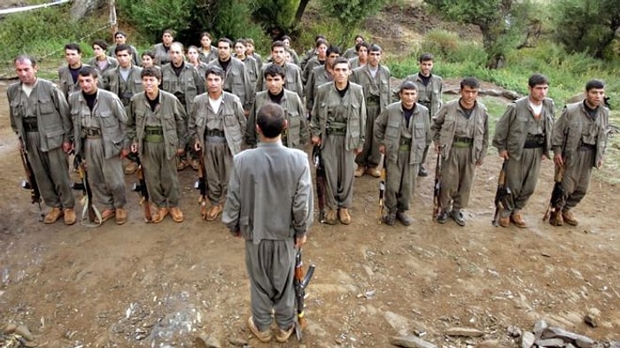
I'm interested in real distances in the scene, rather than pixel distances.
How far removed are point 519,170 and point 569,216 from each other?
3.33 feet

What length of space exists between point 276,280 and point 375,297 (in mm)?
1245

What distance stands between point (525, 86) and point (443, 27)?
39.0 feet

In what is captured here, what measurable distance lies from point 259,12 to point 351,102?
15525mm

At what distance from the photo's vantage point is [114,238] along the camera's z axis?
208 inches

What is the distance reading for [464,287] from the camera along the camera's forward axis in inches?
179

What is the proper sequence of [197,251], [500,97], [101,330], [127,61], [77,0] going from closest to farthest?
[101,330]
[197,251]
[127,61]
[500,97]
[77,0]

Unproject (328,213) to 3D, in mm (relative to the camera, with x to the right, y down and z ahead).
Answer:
(227, 498, 5789)

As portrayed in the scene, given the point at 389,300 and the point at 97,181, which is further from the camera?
the point at 97,181

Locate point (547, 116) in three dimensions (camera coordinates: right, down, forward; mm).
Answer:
(2774, -672, 5406)

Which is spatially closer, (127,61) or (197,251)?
(197,251)

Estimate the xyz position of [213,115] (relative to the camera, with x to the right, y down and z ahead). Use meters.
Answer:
(-1.13, -0.68, 5.38)

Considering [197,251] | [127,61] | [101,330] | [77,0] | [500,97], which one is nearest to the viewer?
[101,330]

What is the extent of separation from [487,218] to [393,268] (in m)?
1.90

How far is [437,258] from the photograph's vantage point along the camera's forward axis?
5074 millimetres

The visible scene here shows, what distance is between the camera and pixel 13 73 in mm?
12406

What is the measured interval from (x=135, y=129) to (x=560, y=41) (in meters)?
19.5

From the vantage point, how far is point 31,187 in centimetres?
556

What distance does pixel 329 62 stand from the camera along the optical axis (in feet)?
23.4

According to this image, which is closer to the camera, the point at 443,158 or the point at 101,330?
the point at 101,330

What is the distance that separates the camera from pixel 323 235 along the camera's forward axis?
5.46 meters

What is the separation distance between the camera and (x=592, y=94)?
5.41 m

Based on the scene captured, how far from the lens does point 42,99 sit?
17.0 ft
